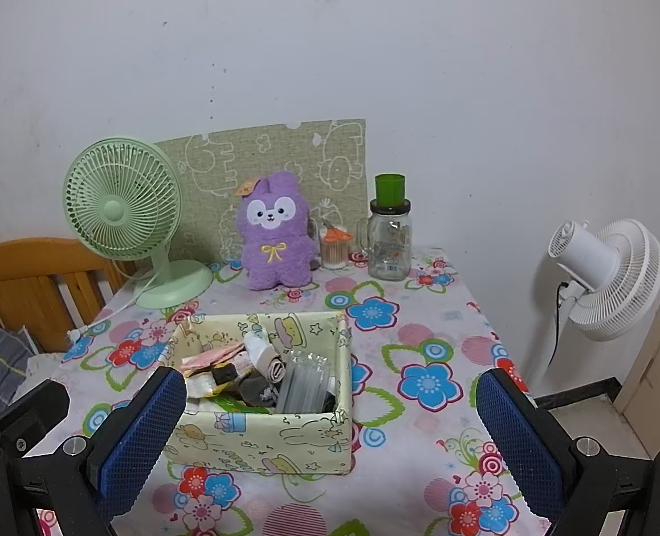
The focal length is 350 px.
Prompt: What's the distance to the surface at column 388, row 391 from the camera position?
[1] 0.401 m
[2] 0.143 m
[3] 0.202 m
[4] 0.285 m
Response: 1

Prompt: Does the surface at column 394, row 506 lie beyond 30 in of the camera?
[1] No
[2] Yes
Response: 1

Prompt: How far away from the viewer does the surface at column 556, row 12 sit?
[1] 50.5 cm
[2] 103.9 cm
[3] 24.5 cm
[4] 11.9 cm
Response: 1

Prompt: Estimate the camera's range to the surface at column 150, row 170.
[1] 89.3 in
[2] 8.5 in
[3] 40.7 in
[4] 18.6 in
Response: 4

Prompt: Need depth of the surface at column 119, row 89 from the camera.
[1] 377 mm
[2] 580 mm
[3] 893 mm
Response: 2

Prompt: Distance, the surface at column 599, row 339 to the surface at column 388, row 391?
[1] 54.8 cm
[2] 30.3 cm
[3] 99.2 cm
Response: 1

